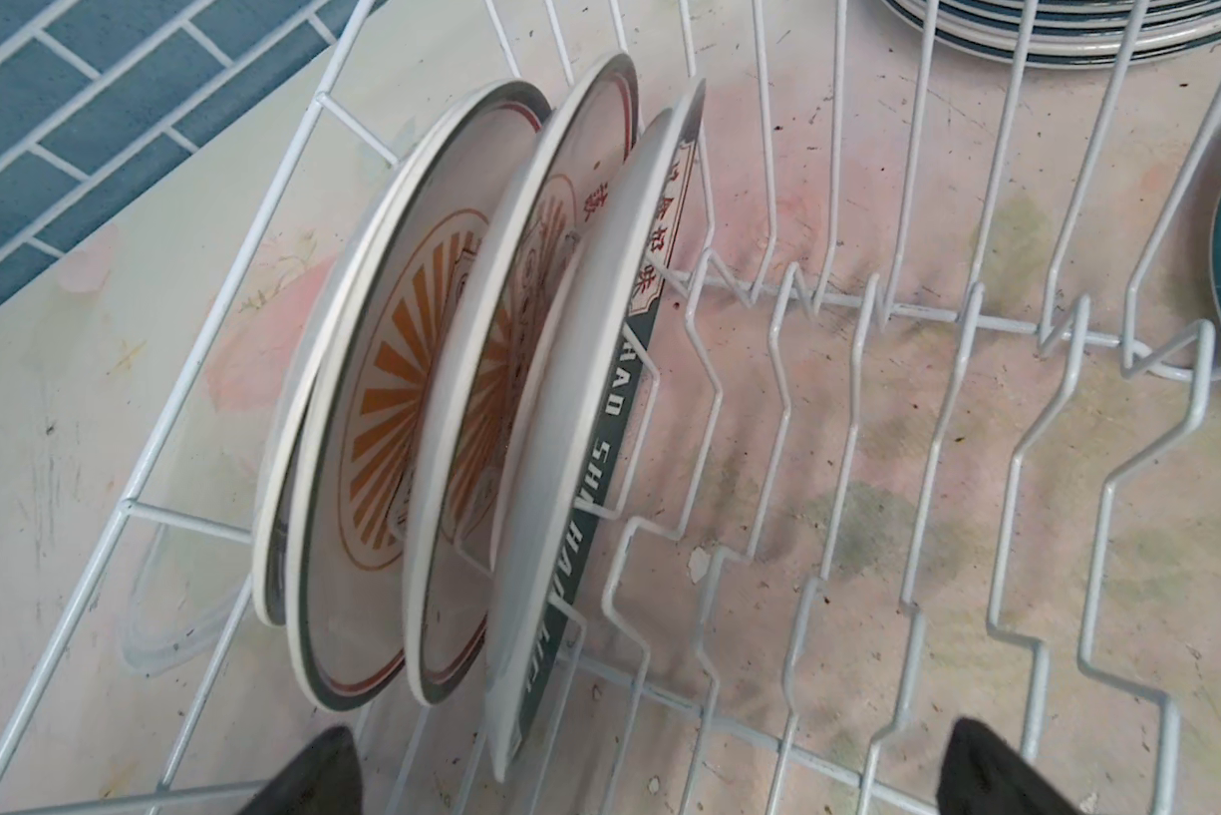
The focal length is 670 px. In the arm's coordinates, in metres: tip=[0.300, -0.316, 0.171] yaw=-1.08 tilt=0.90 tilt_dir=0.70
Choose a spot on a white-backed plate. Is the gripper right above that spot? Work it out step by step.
White-backed plate: at (396, 294)
Going straight down, the gripper lands at: (759, 707)
Offset right in the picture ≈ -0.050 m
Offset up in the picture ≈ 0.076 m
Picture right, in the arm's axes = (cos(yaw), sin(yaw)) = (cos(-1.08), sin(-1.08)) = (0.471, -0.882)
Picture up, in the arm's axes = (-sin(yaw), cos(yaw)) = (0.882, 0.471)
Move = offset right × picture right + offset up × picture up = -0.050 × (0.471, -0.882) + 0.076 × (0.882, 0.471) = (0.043, 0.080) m
New position = tip + move = (0.300, -0.316) + (0.043, 0.080) = (0.343, -0.236) m
Distance to move = √(0.043² + 0.080²) = 0.091 m
Lined up (within 0.02 m)? 0.091 ≥ 0.02, so no
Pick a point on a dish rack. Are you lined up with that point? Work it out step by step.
Dish rack: at (847, 306)
Going straight down, the gripper lands at: (759, 707)
Offset right in the picture ≈ 0.048 m
Offset up in the picture ≈ 0.140 m
Picture right, in the arm's axes = (cos(yaw), sin(yaw)) = (cos(-1.08), sin(-1.08)) = (0.471, -0.882)
Picture up, in the arm's axes = (-sin(yaw), cos(yaw)) = (0.882, 0.471)
Move = offset right × picture right + offset up × picture up = 0.048 × (0.471, -0.882) + 0.140 × (0.882, 0.471) = (0.146, 0.024) m
New position = tip + move = (0.300, -0.316) + (0.146, 0.024) = (0.446, -0.292) m
Distance to move = √(0.146² + 0.024²) = 0.148 m
Lined up (within 0.02 m)? 0.148 ≥ 0.02, so no
